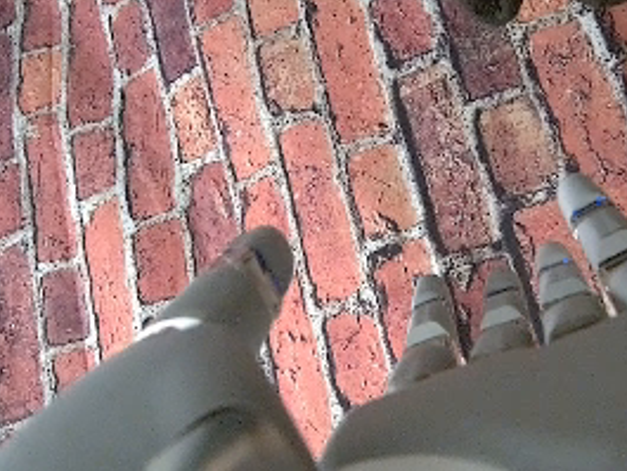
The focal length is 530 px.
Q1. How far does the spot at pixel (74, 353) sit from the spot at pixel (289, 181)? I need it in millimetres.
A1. About 315 mm.

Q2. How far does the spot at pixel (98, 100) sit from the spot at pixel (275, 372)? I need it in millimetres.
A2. About 400 mm.

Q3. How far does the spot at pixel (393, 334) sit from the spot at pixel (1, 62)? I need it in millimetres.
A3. About 653 mm.

